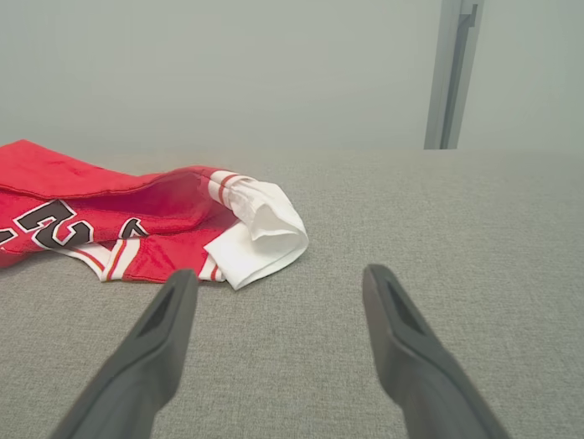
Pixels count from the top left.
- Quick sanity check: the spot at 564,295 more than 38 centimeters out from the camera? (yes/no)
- no
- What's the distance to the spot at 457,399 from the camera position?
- 6.8 centimeters
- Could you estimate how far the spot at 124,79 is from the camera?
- 84.1 centimeters
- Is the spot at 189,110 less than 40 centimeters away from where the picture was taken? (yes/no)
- no
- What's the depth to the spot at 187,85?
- 83.6 centimeters
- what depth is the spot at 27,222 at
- 34.0 centimeters
